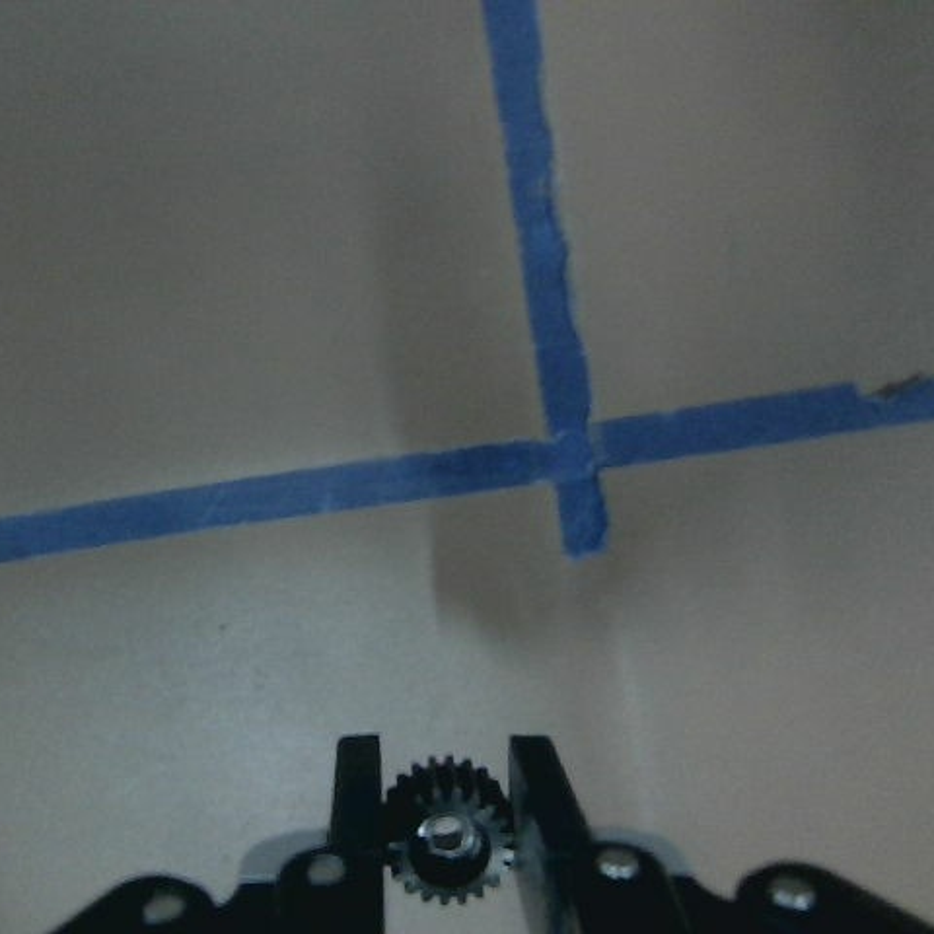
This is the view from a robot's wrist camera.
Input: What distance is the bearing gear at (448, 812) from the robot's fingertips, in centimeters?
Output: roughly 0.7 cm
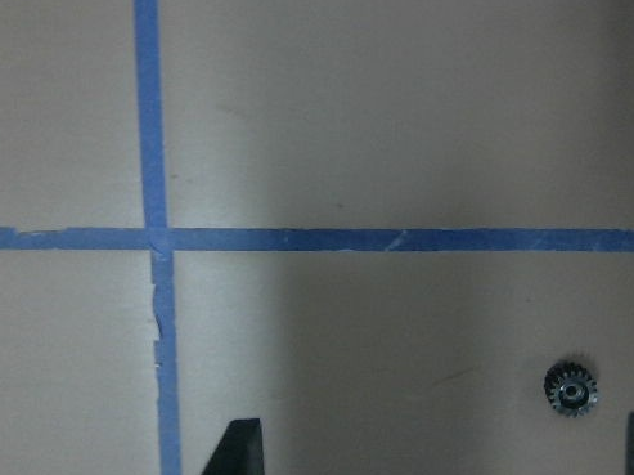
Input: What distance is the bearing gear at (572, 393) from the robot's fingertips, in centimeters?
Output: roughly 12.9 cm
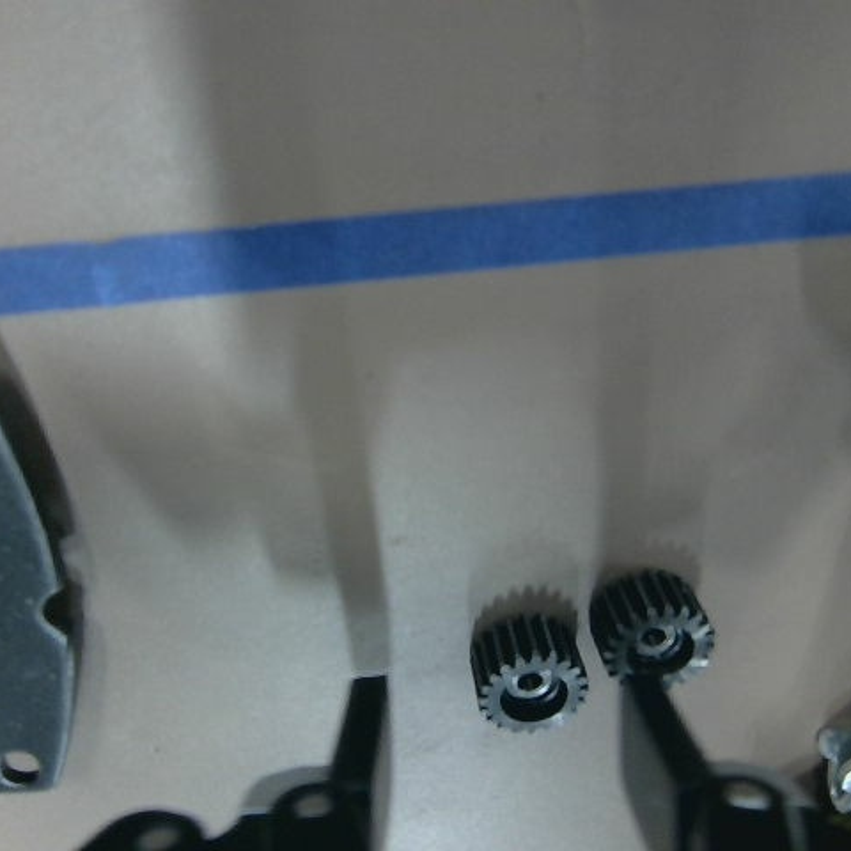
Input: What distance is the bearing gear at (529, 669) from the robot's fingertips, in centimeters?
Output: roughly 1.5 cm
